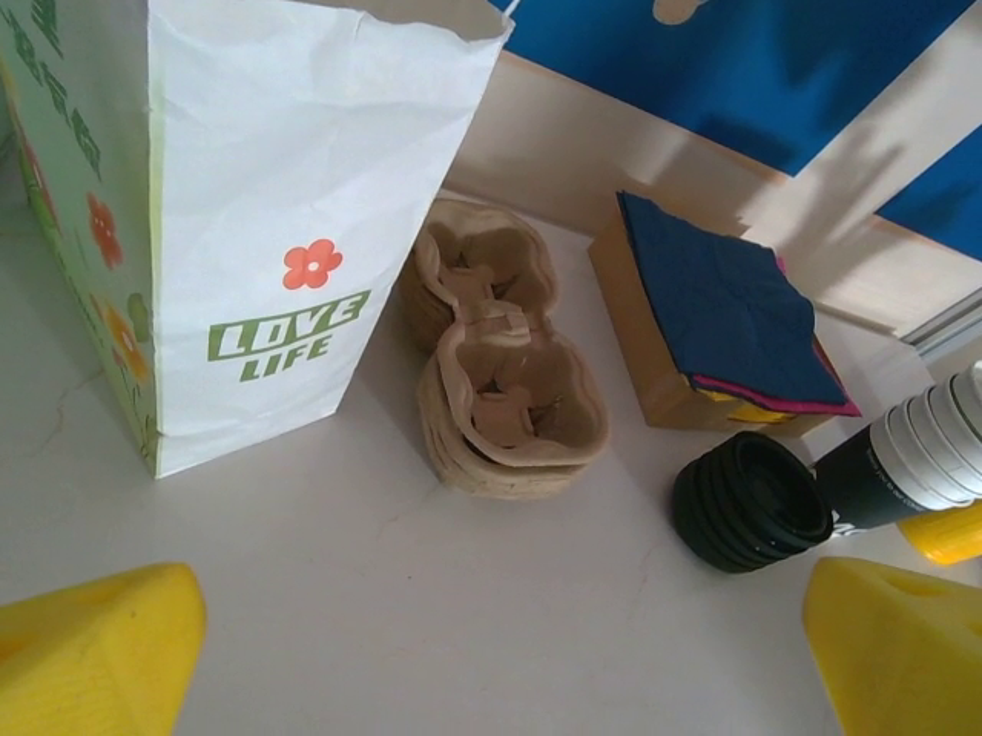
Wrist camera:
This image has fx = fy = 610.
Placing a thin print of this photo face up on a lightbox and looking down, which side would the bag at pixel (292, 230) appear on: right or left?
left
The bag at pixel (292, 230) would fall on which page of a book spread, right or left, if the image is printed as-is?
left
